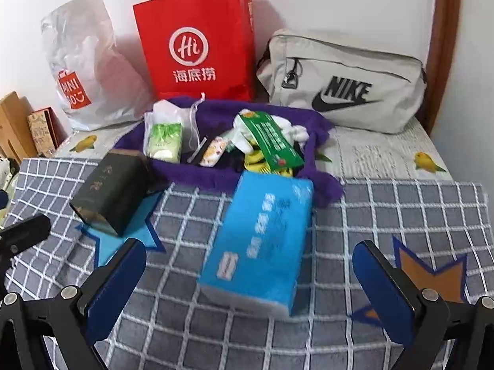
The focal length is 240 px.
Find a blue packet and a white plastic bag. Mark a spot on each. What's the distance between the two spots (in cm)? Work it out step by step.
Blue packet: pixel (249, 272), depth ≈ 20.6 cm
White plastic bag: pixel (100, 90), depth ≈ 43.2 cm
Gap across the image ≈ 41.5 cm
Depth gap = 43.2 - 20.6 = 22.6 cm
Distance = √(gap across the image² + depth gap²) = √(41.5² + 22.6²) = 47.3 cm
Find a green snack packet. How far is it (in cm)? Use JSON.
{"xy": [280, 156], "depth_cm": 34.9}
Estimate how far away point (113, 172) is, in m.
0.31
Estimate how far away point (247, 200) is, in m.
0.27
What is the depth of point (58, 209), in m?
0.34
